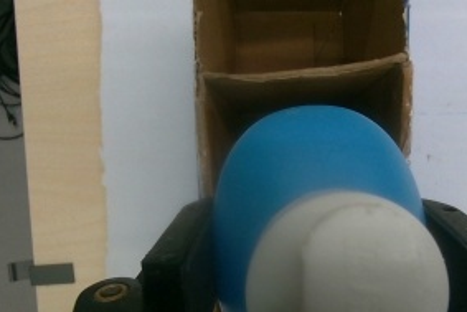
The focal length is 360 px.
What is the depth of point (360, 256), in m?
0.062
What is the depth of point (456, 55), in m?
0.325
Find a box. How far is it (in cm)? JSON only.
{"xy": [291, 53], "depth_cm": 31.5}
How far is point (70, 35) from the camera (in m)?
0.340
